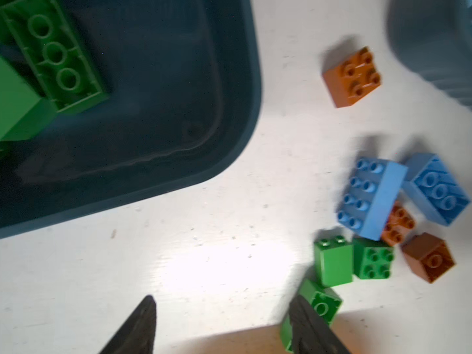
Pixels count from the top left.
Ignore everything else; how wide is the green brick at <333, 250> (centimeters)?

Approx. 3.5 centimeters

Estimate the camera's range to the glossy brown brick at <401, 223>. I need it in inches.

Approx. 8.1 inches

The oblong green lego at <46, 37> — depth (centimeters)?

Approx. 14.0 centimeters

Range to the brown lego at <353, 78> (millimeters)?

Approx. 177 millimeters

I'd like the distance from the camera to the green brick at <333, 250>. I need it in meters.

Approx. 0.207 meters

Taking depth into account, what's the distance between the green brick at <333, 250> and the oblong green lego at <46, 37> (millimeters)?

Approx. 269 millimeters

